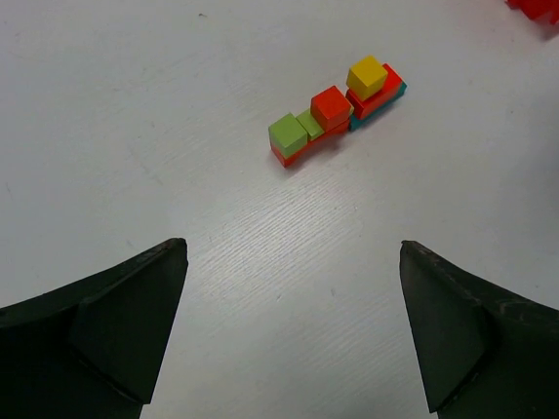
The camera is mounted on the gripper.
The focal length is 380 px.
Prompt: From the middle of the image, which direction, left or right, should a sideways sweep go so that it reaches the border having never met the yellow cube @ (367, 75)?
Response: Left

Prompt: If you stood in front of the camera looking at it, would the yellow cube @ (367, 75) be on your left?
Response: Yes

